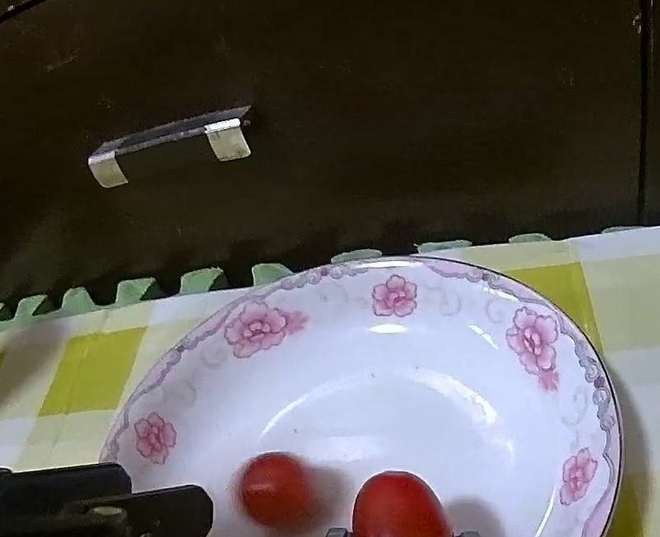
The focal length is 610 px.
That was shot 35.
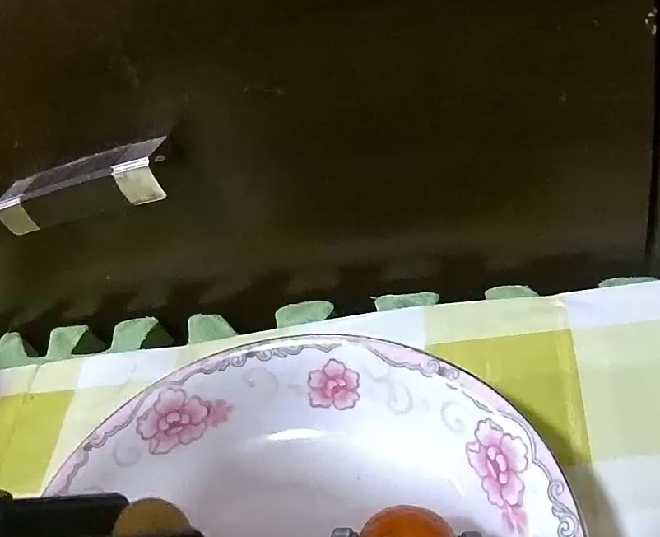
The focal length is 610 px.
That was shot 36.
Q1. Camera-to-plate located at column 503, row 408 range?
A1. 164 mm.

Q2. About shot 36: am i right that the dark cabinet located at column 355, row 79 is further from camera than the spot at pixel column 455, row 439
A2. Yes.

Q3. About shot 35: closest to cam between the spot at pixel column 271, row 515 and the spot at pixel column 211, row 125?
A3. The spot at pixel column 271, row 515.

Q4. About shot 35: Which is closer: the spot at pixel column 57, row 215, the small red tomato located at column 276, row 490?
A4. The small red tomato located at column 276, row 490.

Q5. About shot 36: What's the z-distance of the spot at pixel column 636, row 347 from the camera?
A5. 200 mm.

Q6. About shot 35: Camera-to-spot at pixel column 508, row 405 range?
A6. 209 mm.

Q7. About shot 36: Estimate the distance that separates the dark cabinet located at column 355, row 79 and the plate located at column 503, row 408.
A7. 123 mm.

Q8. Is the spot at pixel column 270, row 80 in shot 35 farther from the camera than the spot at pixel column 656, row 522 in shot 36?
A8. Yes.

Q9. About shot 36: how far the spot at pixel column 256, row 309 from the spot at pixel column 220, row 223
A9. 47 mm.

